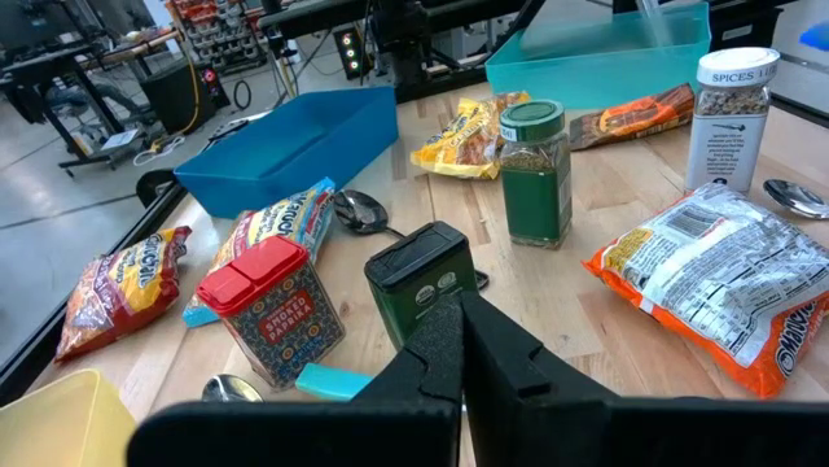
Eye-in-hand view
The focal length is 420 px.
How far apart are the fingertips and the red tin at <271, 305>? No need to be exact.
approximately 0.18 meters
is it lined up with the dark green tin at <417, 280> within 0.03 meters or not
no
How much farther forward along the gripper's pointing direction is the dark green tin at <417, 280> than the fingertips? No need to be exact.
approximately 0.11 meters
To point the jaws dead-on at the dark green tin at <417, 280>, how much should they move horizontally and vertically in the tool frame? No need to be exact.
left 0.01 meters and down 0.04 meters
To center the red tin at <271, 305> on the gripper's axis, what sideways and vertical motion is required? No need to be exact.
left 0.10 meters and down 0.07 meters
